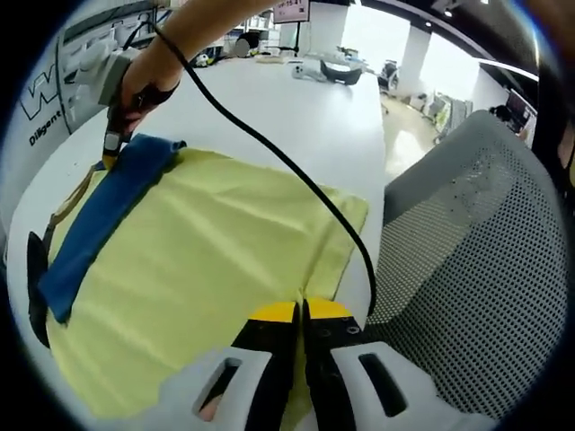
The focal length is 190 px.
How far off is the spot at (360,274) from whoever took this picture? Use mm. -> 140 mm
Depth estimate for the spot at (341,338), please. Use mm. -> 68 mm
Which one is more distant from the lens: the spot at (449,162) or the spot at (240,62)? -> The spot at (240,62)
